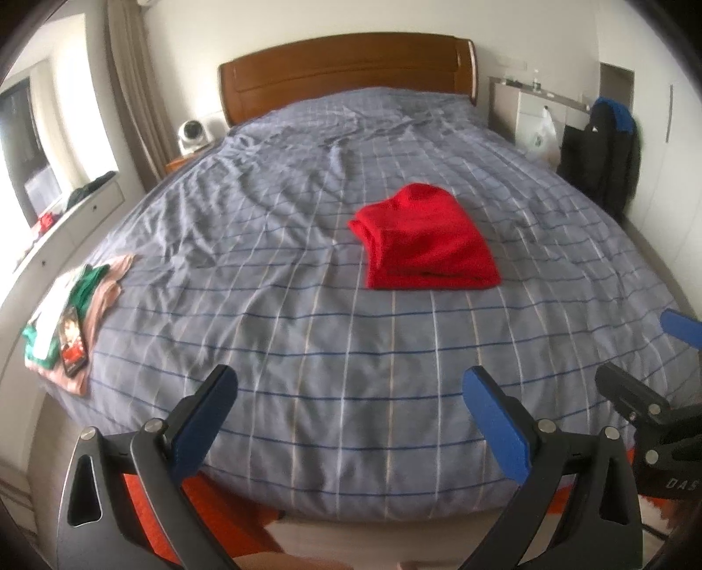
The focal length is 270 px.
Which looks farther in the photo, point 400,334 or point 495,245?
point 495,245

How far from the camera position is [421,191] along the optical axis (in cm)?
46.8

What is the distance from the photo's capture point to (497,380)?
246 millimetres

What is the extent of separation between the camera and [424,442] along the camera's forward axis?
8.86 inches

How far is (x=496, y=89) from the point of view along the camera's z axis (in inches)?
51.35

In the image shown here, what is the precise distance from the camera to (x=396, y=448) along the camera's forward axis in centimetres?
22.7

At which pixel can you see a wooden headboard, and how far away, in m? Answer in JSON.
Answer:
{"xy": [347, 70], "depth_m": 1.318}

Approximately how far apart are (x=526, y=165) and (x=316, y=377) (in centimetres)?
80.0

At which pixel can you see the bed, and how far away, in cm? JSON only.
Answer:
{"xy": [307, 351], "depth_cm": 29.7}

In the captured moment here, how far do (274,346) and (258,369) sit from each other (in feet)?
0.115

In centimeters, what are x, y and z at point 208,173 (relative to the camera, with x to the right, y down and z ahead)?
(-50.3, -42.0, 81.3)

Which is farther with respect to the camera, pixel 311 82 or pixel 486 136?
pixel 311 82

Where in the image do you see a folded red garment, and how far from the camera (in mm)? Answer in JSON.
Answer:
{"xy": [428, 241], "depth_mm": 354}

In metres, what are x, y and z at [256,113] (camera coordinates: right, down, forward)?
(-0.652, -1.250, 1.529)

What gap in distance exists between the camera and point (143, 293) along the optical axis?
0.391 m

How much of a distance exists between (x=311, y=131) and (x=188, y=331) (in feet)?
3.599

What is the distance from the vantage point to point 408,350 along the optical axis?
0.286 m

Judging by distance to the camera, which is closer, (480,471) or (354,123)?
(480,471)

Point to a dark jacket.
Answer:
[608, 149]

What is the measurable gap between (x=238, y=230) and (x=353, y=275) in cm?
28.1

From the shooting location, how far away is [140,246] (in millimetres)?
535
